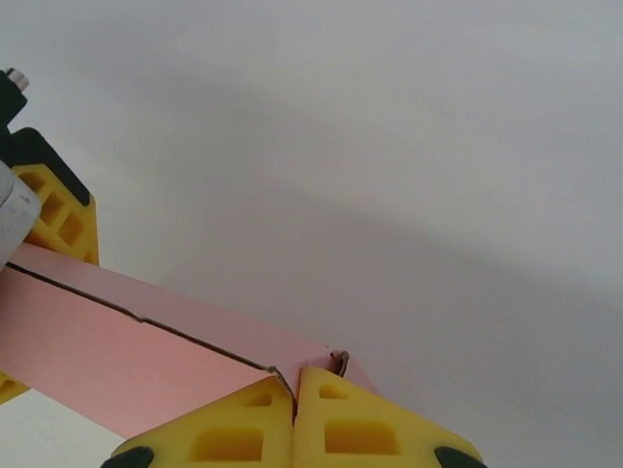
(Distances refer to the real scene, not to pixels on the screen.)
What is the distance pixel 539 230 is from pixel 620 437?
0.09m

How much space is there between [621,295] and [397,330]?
94 millimetres

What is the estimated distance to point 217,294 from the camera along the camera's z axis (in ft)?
0.81

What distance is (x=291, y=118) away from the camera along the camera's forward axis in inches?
11.51

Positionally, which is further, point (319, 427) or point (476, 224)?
point (476, 224)

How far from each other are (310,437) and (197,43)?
35.3cm

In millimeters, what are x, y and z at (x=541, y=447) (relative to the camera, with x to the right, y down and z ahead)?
(88, 82, 179)

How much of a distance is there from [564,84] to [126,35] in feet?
1.13

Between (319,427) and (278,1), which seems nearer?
(319,427)

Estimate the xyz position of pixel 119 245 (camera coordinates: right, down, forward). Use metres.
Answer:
(-0.121, 0.007, 0.282)

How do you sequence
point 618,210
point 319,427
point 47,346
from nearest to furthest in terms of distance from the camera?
1. point 319,427
2. point 47,346
3. point 618,210

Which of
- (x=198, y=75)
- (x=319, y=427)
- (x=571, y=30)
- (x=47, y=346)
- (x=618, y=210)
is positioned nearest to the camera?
(x=319, y=427)

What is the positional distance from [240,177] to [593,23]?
0.22 m

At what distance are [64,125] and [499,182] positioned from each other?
1.066 feet

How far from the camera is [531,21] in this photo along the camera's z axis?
0.28 metres

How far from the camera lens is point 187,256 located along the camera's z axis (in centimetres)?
26.5

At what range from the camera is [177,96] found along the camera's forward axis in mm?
333

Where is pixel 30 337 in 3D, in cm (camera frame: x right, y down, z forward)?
(-7.7, 2.9, 12.1)

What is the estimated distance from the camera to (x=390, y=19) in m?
0.31

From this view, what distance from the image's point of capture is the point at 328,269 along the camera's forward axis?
0.24m

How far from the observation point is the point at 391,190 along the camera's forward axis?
0.814 ft

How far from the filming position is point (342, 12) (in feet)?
1.07

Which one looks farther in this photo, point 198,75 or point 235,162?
point 198,75
